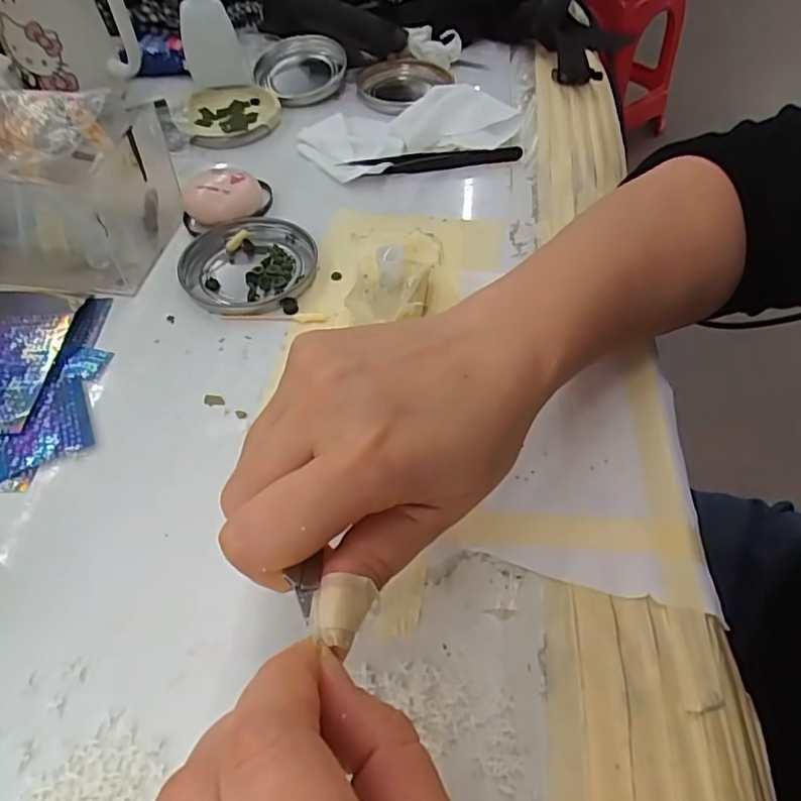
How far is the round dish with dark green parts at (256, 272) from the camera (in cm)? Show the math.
Endpoints: (177, 266), (317, 266)
Physical size ≈ 8.3 cm
Size in the image = 317 - 177 = 140 px
Focal length ≈ 580 px
Distance from the camera = focal length · physical size / size in the image = 580 · 8.3 / 140 = 34.4 cm
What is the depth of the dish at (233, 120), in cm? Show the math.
Endpoints: (172, 120), (281, 107)
Physical size ≈ 8.6 cm
Size in the image = √((281 - 172)² + (120 - 107)²) = 110 px
Distance from the camera = focal length · physical size / size in the image = 580 · 8.6 / 110 = 45.3 cm
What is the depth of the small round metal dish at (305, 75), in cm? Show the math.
Endpoints: (253, 70), (347, 70)
Physical size ≈ 7.9 cm
Size in the image = 347 - 253 = 94 px
Distance from the camera = focal length · physical size / size in the image = 580 · 7.9 / 94 = 48.7 cm
